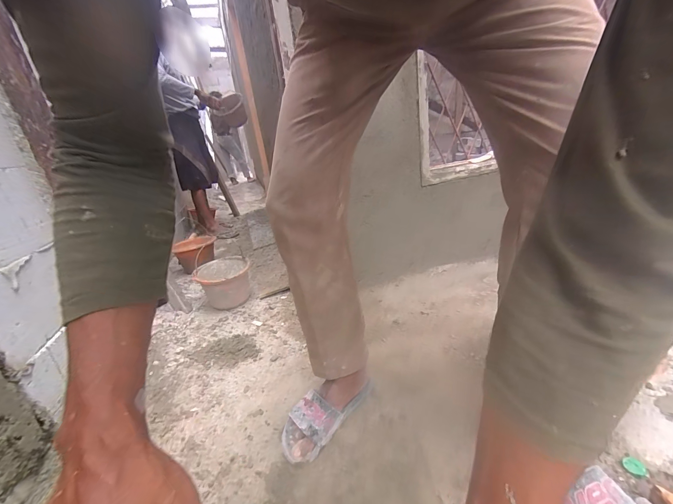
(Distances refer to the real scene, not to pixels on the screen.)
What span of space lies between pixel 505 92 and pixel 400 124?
28.54 inches

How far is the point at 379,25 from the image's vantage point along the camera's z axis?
0.45m

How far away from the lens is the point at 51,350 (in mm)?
730

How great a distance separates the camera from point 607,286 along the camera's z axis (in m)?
0.17

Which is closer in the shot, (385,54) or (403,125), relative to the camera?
(385,54)

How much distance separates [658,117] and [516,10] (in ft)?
1.21

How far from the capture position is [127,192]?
26.2cm

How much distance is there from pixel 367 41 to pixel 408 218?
2.757ft

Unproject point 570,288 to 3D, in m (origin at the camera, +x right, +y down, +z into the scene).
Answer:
(0.145, 0.023, 0.184)

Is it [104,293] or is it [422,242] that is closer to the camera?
[104,293]

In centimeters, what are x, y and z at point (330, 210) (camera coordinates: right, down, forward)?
(-1.1, -7.4, 53.2)

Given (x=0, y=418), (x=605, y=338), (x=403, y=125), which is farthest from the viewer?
(x=403, y=125)

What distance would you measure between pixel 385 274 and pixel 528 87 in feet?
3.06

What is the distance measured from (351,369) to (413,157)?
82.9cm

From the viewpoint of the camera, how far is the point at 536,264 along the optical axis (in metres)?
0.21

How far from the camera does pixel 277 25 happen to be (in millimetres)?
879

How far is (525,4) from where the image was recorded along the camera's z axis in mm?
383

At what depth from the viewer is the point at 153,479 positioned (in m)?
0.20

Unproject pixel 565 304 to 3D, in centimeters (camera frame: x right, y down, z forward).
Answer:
(14.5, 3.4, 18.7)

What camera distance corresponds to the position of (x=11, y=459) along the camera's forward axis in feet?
1.82

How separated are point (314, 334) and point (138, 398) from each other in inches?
15.91

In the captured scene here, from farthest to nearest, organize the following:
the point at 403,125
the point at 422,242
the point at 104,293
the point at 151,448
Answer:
the point at 422,242 > the point at 403,125 > the point at 104,293 > the point at 151,448
